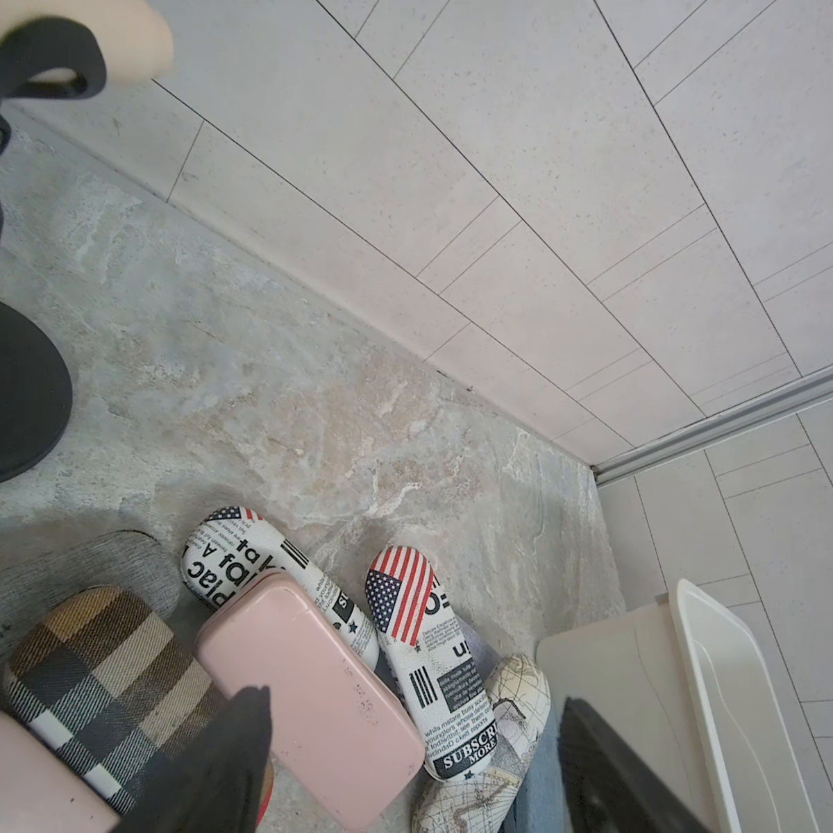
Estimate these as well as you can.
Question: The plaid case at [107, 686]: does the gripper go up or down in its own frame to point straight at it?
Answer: Down.

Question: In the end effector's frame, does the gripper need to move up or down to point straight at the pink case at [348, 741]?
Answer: Down.

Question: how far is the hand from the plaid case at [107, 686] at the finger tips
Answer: 0.186 meters.

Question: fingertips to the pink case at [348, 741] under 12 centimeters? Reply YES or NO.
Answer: NO.

